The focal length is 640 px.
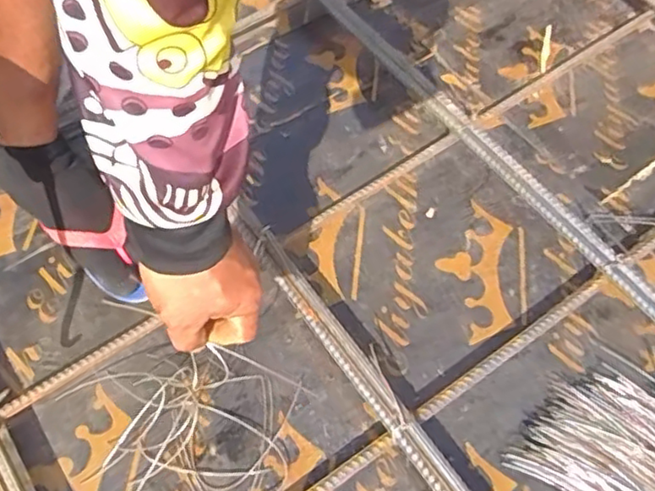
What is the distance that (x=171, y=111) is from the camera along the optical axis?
0.32 metres

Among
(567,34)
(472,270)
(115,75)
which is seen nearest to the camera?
(115,75)

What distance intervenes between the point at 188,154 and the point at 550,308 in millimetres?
462

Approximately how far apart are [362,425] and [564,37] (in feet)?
1.93

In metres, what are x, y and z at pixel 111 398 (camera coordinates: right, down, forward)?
(-0.207, 0.145, 0.591)

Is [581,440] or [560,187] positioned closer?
[581,440]

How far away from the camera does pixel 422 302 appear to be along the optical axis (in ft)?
2.21

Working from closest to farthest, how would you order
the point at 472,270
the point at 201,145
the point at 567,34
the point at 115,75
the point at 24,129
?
the point at 115,75 → the point at 201,145 → the point at 24,129 → the point at 472,270 → the point at 567,34

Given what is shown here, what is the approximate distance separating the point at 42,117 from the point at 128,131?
288mm

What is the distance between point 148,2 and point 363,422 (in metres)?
0.44

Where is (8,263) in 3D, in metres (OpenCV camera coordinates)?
(-0.338, 0.019, 0.649)

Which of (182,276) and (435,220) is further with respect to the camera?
(435,220)

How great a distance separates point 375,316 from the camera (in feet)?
2.16

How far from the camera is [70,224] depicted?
0.62 meters

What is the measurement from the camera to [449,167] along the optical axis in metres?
0.76

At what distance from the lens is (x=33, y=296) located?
633 millimetres

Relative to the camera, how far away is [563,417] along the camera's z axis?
62.4cm

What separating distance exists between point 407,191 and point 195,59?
453 mm

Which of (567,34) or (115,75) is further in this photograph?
(567,34)

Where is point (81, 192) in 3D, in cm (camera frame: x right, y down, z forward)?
(-25.1, -5.4, 63.0)

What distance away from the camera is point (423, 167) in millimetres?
751

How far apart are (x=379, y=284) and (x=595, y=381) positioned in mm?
227

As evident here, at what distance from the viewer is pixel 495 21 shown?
0.88 metres
